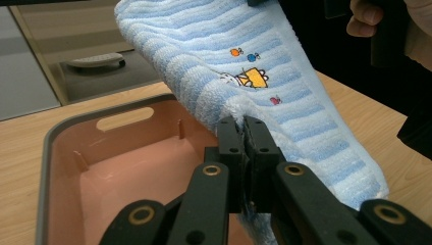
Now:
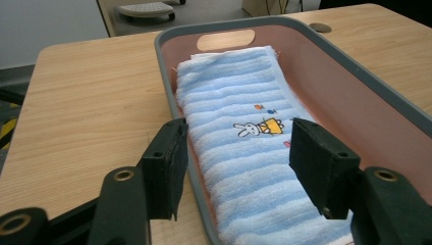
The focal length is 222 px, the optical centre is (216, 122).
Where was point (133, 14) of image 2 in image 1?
[82, 65]
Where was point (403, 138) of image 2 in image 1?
hidden
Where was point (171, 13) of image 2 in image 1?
[121, 60]
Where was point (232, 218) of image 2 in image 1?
out of view
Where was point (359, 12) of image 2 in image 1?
hidden
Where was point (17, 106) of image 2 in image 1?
out of view
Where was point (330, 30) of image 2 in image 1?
hidden
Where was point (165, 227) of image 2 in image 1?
out of view
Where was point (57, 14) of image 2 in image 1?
out of view
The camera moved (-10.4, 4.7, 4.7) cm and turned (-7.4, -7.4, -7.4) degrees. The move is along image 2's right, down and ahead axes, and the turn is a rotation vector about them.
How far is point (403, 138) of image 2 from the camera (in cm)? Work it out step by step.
Match in image 1: hidden, so can't triangulate
Estimated depth ~ 19.1 cm
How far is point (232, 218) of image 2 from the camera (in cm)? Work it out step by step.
Match in image 1: out of view, so can't triangulate
Estimated depth ~ 18.4 cm
